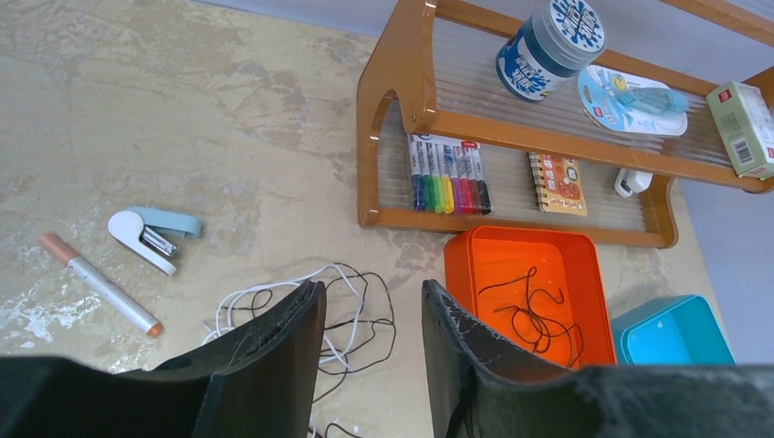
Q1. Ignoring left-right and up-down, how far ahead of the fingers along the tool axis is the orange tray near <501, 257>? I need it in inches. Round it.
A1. That'd be 9 in.

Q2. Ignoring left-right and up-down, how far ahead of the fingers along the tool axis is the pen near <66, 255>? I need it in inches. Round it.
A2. That'd be 5 in.

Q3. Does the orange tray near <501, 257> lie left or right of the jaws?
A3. Easy: right.

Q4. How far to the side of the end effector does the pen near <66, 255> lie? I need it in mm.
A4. Roughly 266 mm to the left.

